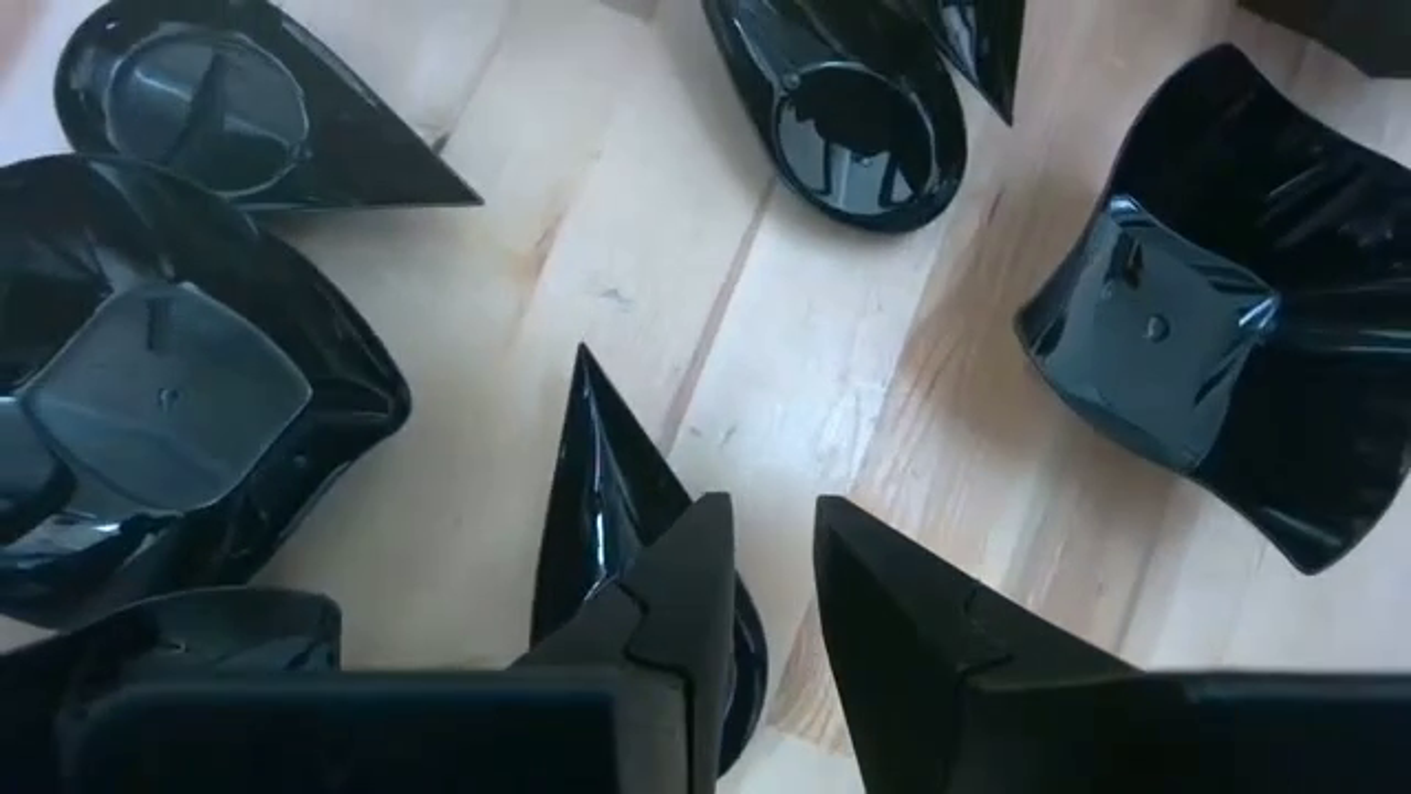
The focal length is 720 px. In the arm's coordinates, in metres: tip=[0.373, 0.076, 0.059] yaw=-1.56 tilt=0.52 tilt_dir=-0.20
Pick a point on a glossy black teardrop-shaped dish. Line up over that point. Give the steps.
Glossy black teardrop-shaped dish: at (600, 497)
Going straight down, the gripper lands at: (721, 513)
Offset right in the image ≈ -0.027 m
Offset up in the image ≈ 0.003 m
Image right, in the arm's axes = (cos(yaw), sin(yaw)) = (cos(-1.56), sin(-1.56)) = (0.011, -1.000)
Image up, in the arm's axes = (-sin(yaw), cos(yaw)) = (1.000, 0.011)
Move = offset right · image right + offset up · image up = -0.027 · (0.011, -1.000) + 0.003 · (1.000, 0.011) = (0.003, 0.027) m
New position = tip + move = (0.373, 0.076) + (0.003, 0.027) = (0.376, 0.103) m
Distance to move = √(0.003² + 0.027²) = 0.027 m
Lined up before moving (within 0.02 m)? 0.027 ≥ 0.02, so no
